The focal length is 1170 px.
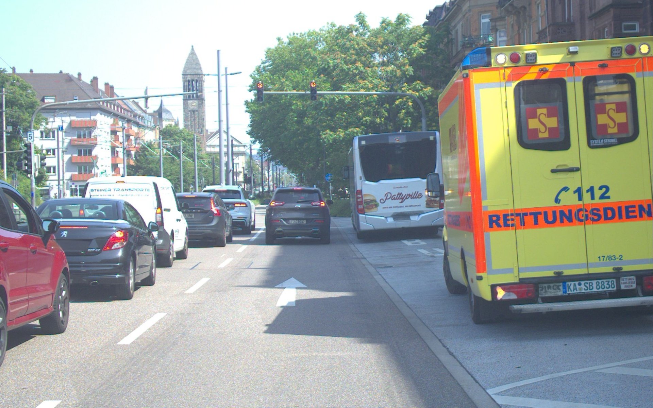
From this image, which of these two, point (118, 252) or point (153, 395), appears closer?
point (153, 395)

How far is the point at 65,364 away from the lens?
988cm

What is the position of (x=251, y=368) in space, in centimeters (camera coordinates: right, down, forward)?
(-61, 140, 974)

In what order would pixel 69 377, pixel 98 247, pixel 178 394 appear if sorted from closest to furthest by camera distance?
pixel 178 394
pixel 69 377
pixel 98 247

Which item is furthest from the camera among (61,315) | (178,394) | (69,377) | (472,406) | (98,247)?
(98,247)

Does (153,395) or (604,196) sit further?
(604,196)

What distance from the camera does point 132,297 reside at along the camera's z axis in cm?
1587

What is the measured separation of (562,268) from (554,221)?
0.45 m

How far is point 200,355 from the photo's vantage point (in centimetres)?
1031

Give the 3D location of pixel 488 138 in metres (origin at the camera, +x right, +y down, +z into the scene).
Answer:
(1.55, -0.58, 11.02)

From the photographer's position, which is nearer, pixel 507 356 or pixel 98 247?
pixel 507 356

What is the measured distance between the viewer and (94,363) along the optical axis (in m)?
10.0

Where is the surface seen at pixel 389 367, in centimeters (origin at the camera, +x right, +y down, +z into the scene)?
(55, 140, 980)

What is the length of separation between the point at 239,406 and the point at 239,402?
0.14 meters

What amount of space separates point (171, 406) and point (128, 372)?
1.50 metres

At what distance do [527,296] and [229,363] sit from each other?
9.69 feet

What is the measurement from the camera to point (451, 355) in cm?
1058

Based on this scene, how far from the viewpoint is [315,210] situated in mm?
32227

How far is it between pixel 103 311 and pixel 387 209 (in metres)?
18.5

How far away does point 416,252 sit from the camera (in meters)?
26.8

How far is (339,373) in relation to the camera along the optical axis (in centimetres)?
933

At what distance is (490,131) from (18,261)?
4451mm

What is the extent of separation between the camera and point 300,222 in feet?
105
